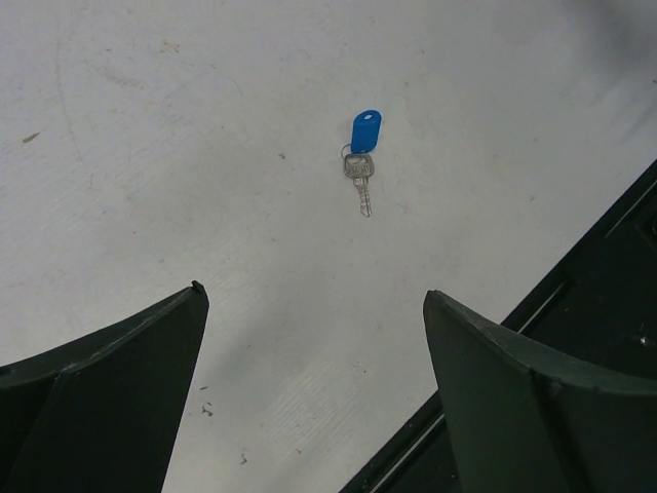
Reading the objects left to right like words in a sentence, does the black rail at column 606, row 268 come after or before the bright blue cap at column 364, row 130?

after

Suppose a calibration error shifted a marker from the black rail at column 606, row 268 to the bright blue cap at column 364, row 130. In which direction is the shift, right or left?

left

